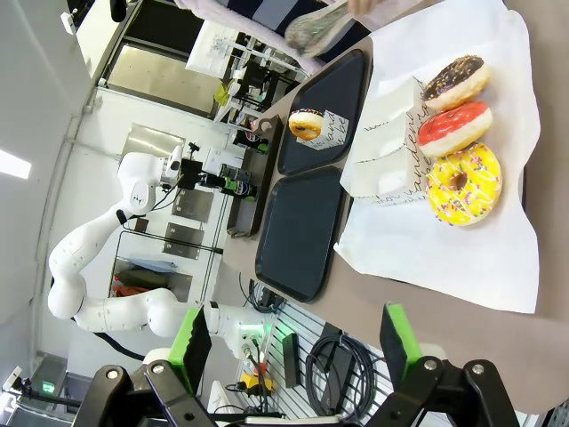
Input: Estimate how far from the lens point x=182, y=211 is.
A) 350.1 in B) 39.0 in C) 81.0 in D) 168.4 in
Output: D
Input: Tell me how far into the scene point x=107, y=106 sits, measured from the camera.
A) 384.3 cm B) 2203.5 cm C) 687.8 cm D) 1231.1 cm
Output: A
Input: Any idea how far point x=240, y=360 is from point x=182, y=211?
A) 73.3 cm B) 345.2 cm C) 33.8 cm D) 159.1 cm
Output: B
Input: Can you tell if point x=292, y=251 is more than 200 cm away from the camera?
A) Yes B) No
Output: B
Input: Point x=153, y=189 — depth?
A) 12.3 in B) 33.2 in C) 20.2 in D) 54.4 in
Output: B
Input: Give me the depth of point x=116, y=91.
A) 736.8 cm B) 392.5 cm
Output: B
